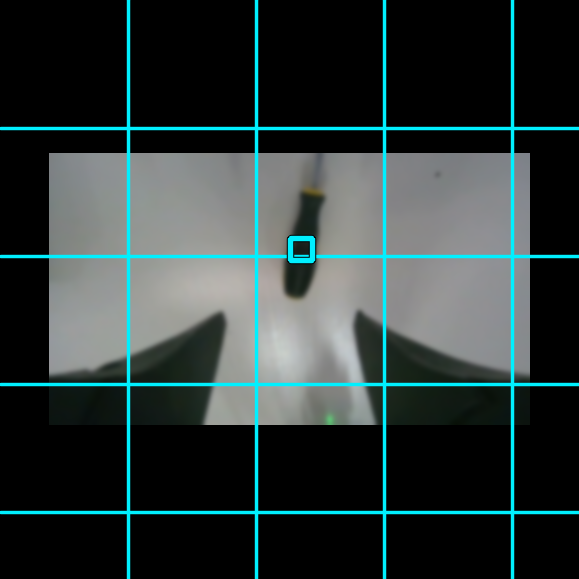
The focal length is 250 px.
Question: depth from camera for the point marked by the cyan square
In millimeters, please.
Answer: Looks like 178 mm.

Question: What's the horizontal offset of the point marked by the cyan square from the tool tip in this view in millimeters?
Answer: It's 9 mm to the right.

